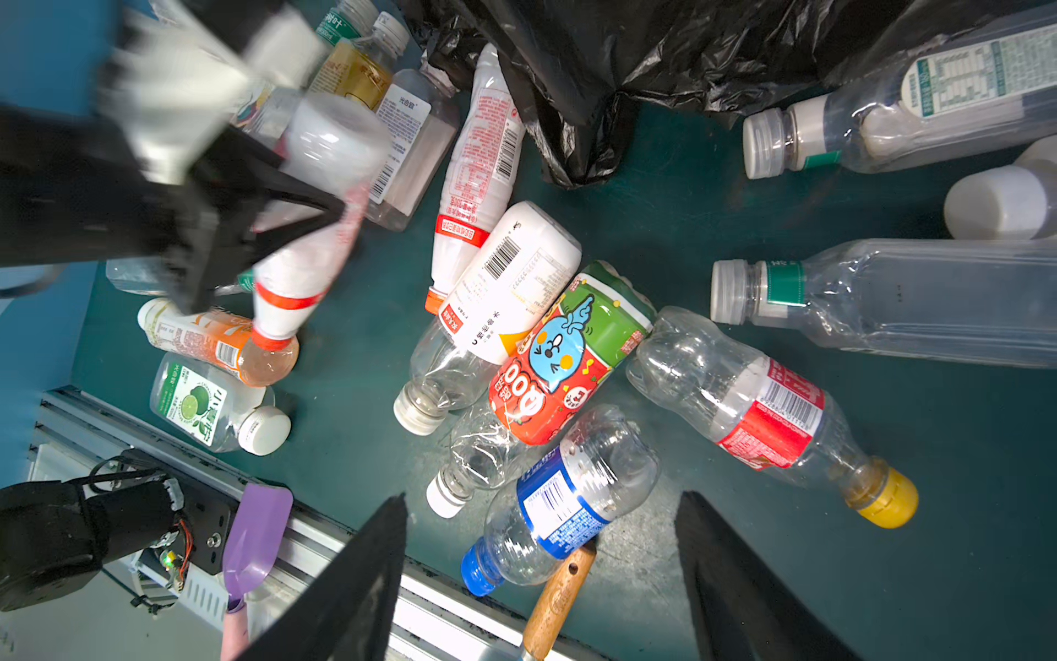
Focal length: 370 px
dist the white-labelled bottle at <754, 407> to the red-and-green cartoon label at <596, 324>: 0.10 metres
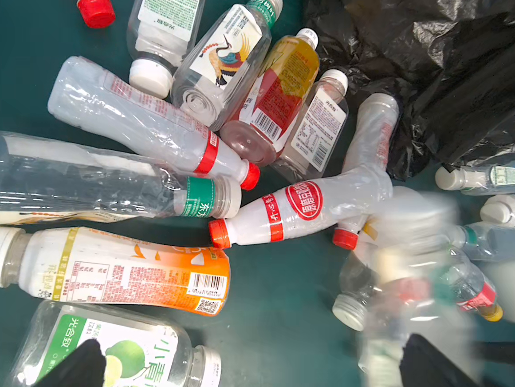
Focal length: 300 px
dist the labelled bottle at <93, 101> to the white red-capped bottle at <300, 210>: 0.21 metres
